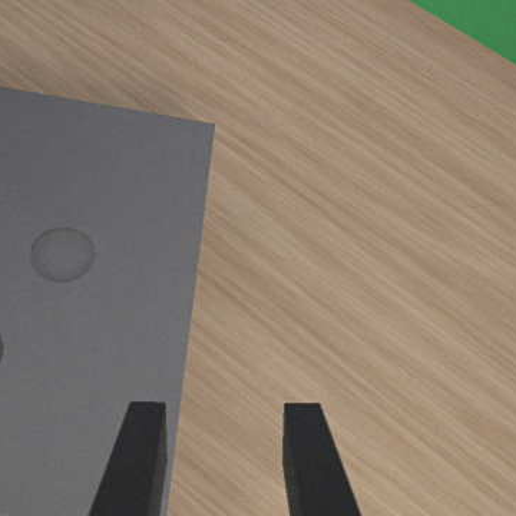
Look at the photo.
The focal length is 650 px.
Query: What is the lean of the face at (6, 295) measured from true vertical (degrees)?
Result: 90 degrees
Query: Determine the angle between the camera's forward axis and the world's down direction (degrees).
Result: 31 degrees
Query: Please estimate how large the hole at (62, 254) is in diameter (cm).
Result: 3 cm
